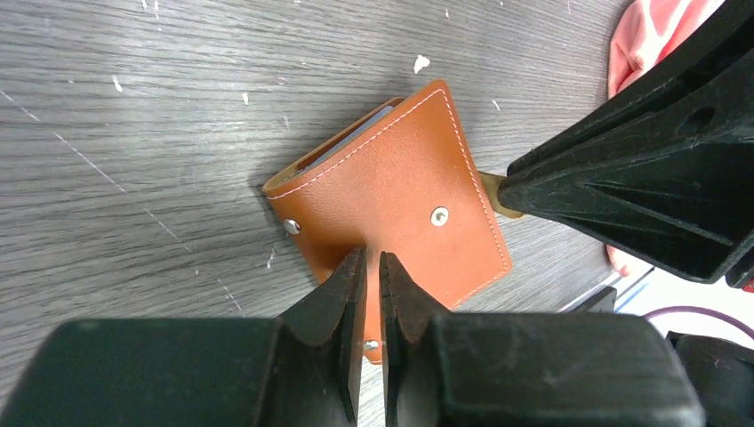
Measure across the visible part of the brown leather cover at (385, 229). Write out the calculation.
Real size ~ 8.1 cm
Endpoints: (315, 275), (476, 171)
Size in the image = sqrt((476 - 315)**2 + (275 - 171)**2) = 192 px
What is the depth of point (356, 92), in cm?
14.9
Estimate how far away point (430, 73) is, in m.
0.17
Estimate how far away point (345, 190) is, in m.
0.14
